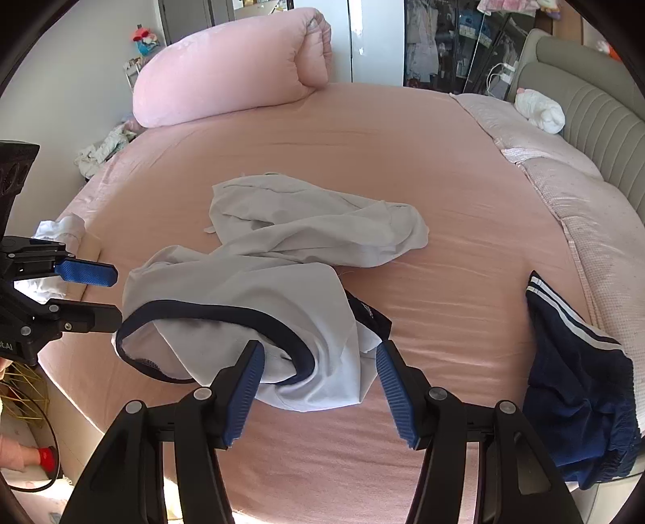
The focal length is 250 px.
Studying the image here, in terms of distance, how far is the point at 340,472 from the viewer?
0.158m

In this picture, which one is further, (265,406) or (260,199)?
(260,199)

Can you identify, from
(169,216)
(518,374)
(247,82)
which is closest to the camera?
(518,374)

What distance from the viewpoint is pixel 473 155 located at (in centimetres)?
45.3

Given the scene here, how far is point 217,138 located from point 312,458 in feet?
2.468

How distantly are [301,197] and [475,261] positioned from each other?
246mm

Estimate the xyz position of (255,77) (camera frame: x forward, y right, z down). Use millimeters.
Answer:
(597, -221, -669)

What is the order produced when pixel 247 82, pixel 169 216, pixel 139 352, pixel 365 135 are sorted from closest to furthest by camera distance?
1. pixel 139 352
2. pixel 169 216
3. pixel 365 135
4. pixel 247 82

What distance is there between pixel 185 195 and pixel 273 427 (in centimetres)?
43.5

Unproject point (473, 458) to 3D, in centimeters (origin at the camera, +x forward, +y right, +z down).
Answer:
(14.6, 13.3, 15.7)

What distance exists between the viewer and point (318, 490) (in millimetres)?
150

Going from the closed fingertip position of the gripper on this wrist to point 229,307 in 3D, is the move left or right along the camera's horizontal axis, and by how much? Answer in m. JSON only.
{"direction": "left", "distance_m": 0.055}

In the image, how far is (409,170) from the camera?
1.329 feet

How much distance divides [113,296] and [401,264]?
1.362 ft

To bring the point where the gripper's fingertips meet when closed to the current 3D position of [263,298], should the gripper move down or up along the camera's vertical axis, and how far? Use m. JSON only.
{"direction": "up", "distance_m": 0.025}

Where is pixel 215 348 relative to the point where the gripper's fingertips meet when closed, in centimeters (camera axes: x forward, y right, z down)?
(0.0, -6.3, 0.2)

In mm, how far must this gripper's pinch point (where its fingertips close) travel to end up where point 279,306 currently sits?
40

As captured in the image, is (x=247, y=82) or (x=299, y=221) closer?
(x=299, y=221)

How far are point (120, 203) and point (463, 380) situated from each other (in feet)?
2.453

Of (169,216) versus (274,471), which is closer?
(274,471)

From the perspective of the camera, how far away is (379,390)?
198 mm

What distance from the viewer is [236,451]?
171 mm

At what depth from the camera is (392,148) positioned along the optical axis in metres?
0.458

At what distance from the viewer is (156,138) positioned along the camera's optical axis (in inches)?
28.40

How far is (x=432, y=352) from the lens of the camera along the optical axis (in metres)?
0.214

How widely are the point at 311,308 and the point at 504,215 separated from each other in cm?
38.2

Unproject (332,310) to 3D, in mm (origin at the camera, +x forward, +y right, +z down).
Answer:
(161, 7, 20)
